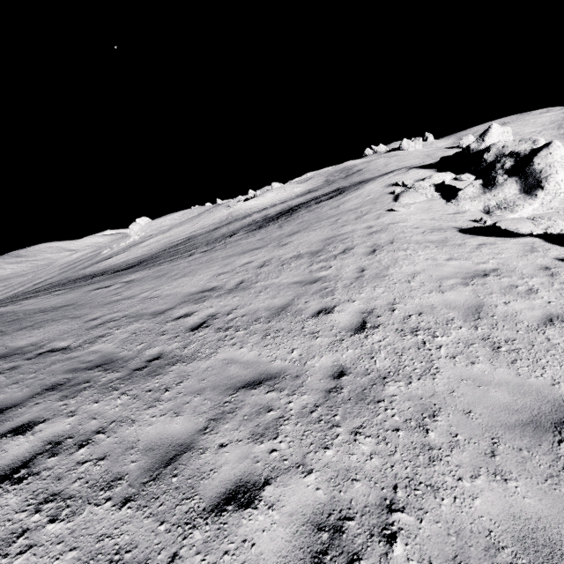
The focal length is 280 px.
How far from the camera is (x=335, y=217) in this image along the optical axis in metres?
14.8

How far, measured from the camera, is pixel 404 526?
2.53 metres

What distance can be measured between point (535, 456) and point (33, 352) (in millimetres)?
10931

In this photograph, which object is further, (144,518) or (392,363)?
(392,363)

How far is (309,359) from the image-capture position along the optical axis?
5191mm

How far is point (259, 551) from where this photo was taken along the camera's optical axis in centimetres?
251

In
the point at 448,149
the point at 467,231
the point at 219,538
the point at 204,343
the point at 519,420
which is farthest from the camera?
the point at 448,149

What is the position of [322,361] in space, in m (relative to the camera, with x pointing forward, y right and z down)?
(5.05, 0.73, 1.43)

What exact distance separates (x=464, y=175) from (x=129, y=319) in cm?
1789

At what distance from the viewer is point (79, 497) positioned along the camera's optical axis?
10.9 feet

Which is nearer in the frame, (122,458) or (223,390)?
(122,458)

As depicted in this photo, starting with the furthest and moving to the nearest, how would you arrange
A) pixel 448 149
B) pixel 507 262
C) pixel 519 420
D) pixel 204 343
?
pixel 448 149 > pixel 507 262 > pixel 204 343 > pixel 519 420

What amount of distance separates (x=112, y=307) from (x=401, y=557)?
36.9ft

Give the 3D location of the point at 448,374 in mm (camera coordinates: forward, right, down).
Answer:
(4246, 2514, 1387)

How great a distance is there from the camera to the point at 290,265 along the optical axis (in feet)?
33.0

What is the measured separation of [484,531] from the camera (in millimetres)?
2410

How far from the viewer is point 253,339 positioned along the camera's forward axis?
20.1 ft

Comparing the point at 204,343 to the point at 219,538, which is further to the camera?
the point at 204,343

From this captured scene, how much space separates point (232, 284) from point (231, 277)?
77cm

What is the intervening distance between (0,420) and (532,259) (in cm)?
1181

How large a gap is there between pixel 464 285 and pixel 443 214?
6.62m

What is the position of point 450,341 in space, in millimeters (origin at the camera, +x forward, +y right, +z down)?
(4883, 2922, 1030)

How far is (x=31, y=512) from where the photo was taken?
3.22 m
